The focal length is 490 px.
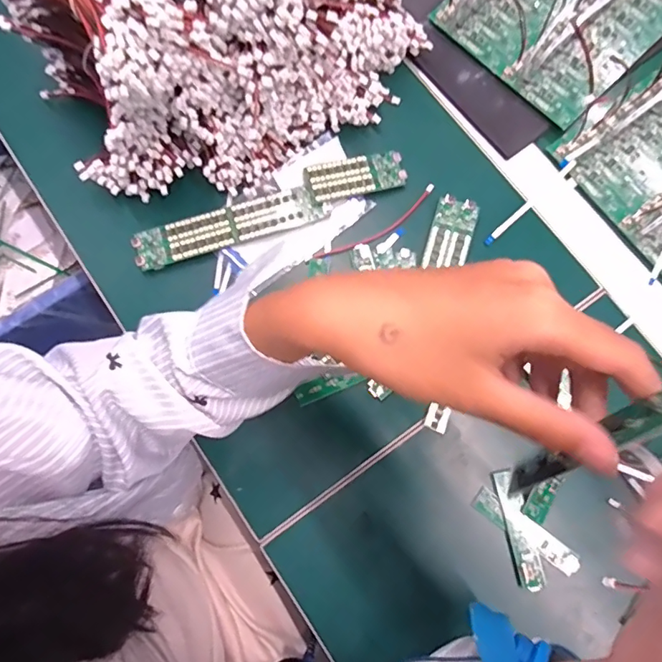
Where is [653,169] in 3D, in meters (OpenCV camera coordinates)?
(0.282, -0.141, 0.427)

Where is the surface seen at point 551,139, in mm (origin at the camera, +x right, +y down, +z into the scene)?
(196, -171, 436)

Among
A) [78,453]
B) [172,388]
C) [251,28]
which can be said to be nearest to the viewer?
[78,453]

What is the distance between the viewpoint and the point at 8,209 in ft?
2.41

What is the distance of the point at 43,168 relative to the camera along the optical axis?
0.42 meters

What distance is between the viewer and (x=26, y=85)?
0.44 m

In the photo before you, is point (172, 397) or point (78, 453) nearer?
point (78, 453)

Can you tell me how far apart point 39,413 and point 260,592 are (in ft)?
1.02

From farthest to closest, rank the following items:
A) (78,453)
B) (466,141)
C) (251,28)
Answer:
1. (466,141)
2. (251,28)
3. (78,453)

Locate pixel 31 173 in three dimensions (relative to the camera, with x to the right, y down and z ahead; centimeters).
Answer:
(-25.8, -13.6, 42.1)

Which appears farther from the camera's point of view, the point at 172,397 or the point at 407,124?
the point at 407,124

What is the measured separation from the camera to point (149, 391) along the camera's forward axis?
28.9 cm

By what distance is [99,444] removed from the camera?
11.25 inches

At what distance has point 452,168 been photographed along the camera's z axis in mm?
439

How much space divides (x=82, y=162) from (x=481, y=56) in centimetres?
36.3

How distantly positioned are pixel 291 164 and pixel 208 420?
0.24 meters

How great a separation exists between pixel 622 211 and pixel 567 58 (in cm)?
14.8

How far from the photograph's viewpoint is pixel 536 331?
0.556 feet

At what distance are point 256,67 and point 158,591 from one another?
0.43m

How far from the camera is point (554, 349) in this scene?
0.569ft

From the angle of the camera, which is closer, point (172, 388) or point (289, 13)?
point (172, 388)

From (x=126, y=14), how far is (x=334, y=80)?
0.549 ft

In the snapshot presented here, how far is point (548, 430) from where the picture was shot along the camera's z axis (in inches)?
6.94
